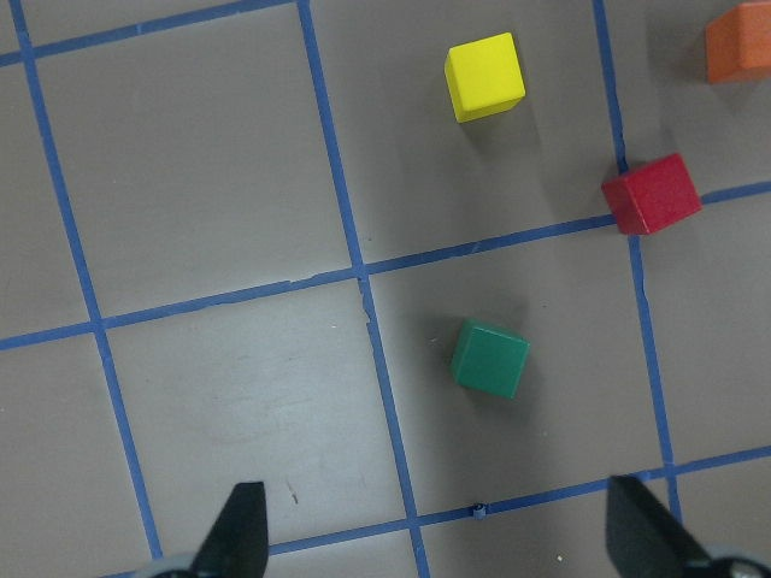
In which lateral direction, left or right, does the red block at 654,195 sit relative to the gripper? right
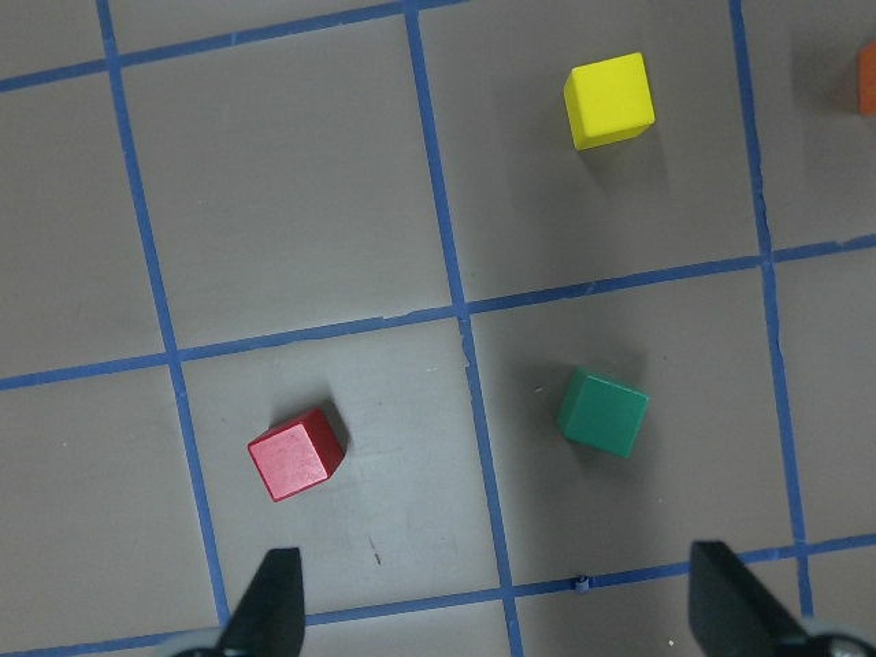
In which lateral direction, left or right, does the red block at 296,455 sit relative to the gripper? left
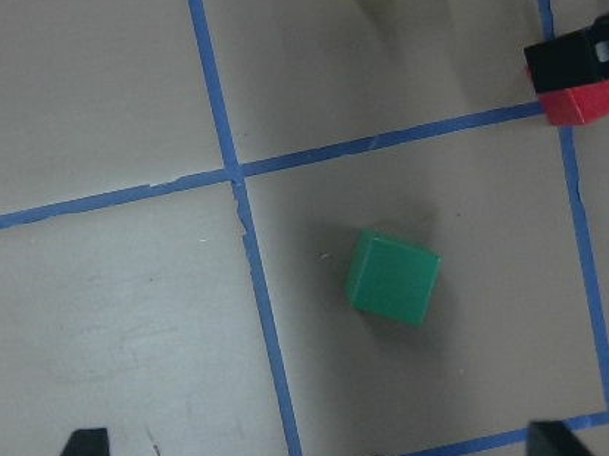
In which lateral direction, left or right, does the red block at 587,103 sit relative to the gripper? right
